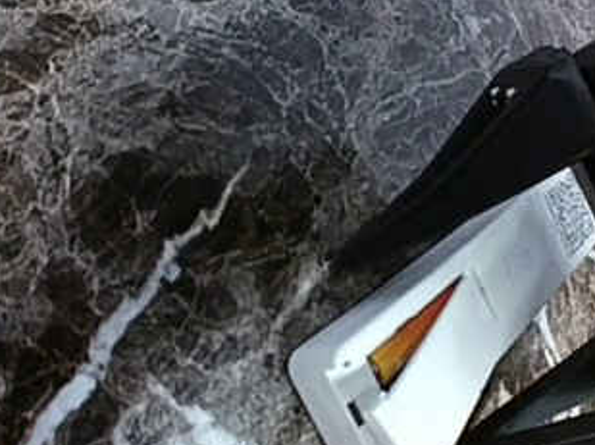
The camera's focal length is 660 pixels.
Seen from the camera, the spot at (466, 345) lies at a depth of 171 millimetres.
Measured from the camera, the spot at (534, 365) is 230 millimetres away.
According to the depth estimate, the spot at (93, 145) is 147 millimetres from the camera.
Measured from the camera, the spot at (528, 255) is 206 millimetres away.
